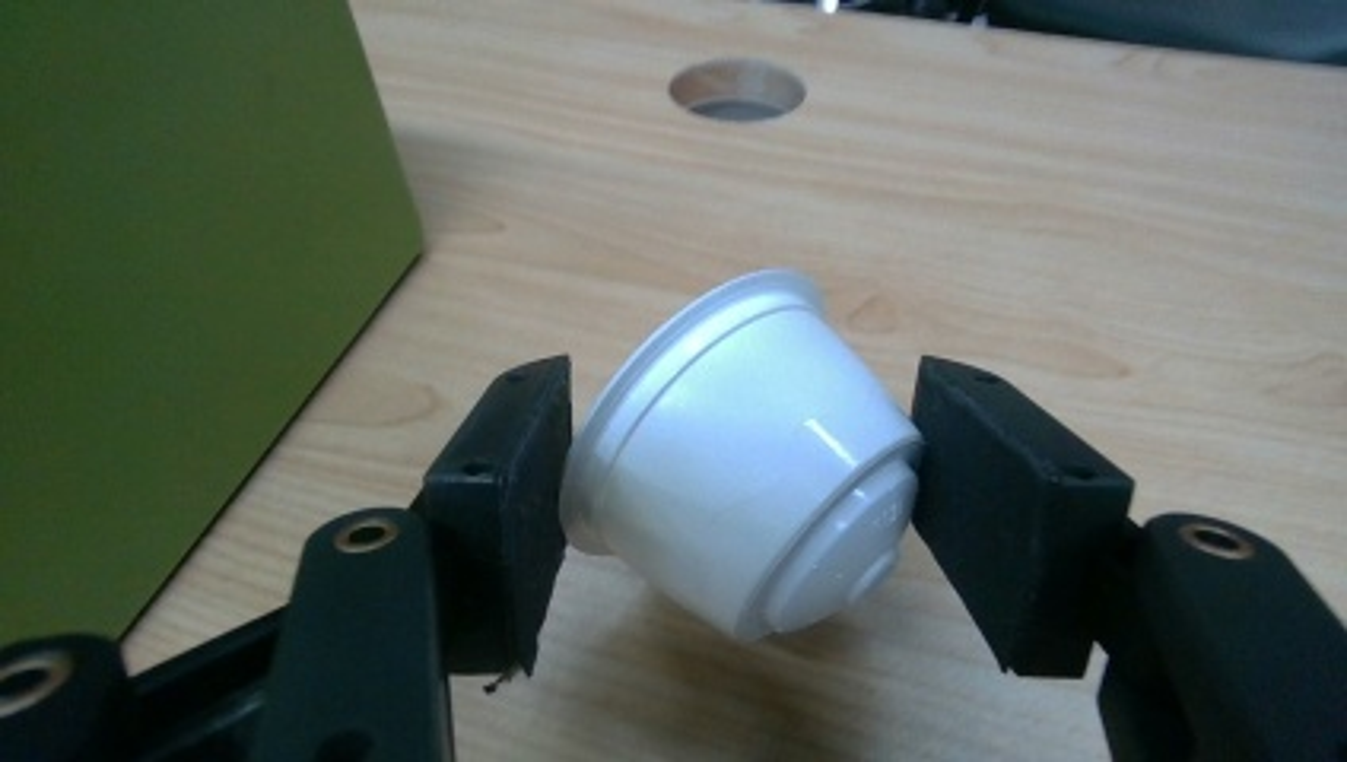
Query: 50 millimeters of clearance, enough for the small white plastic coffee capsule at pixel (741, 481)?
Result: yep
